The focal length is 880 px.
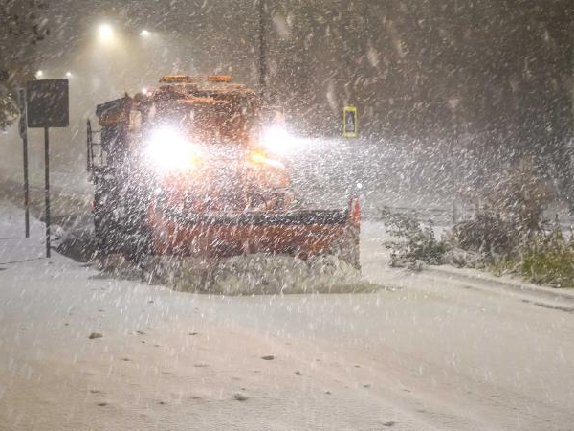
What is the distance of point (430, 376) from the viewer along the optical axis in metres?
6.74

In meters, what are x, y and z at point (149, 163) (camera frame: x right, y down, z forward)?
(-2.02, -0.77, 12.97)

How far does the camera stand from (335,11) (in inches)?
1662

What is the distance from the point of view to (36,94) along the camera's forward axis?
1489 cm

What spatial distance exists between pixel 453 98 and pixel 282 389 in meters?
33.9

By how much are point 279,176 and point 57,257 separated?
14.4 ft

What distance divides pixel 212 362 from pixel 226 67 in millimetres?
42946

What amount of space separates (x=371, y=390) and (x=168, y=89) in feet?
26.8

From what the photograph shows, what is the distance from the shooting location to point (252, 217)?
1189cm

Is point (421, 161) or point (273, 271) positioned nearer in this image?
point (273, 271)

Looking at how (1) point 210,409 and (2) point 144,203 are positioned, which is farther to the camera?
(2) point 144,203

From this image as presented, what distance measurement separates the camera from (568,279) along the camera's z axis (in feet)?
35.8

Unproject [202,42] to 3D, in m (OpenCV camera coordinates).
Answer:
(-4.79, -9.76, 49.81)

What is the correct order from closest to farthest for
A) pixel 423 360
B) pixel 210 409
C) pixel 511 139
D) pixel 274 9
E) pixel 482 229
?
1. pixel 210 409
2. pixel 423 360
3. pixel 482 229
4. pixel 511 139
5. pixel 274 9

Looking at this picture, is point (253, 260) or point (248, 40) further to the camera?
point (248, 40)

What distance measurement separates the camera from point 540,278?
11195 millimetres

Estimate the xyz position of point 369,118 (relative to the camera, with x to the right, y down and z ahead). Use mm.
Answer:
(3904, -4585, 41790)

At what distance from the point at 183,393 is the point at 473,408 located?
197 centimetres

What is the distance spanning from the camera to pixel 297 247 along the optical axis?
12.1m

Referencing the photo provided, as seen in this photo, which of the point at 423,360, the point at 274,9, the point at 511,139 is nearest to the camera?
the point at 423,360

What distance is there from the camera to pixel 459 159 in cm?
4066

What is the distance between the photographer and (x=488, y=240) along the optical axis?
13379mm

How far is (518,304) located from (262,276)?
124 inches
